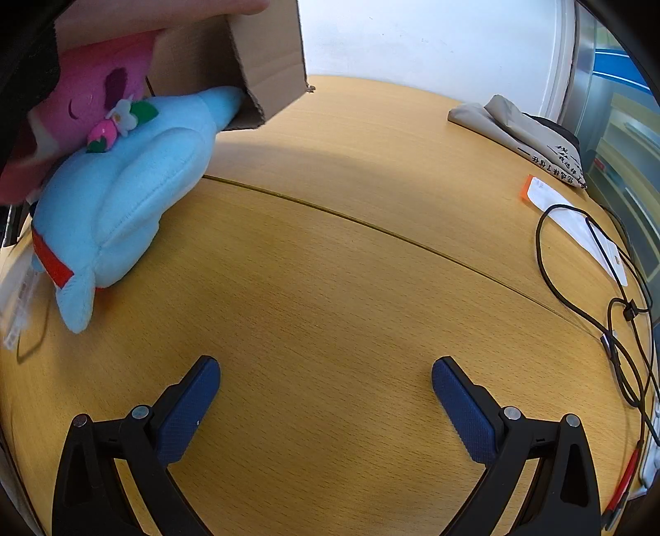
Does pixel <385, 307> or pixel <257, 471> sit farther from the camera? My answer is pixel <385, 307>.
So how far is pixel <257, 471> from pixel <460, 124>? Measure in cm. ~52.8 cm
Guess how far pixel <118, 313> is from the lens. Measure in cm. Somewhere near 11.7 cm.
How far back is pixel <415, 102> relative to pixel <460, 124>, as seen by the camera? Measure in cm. by 8.7 cm
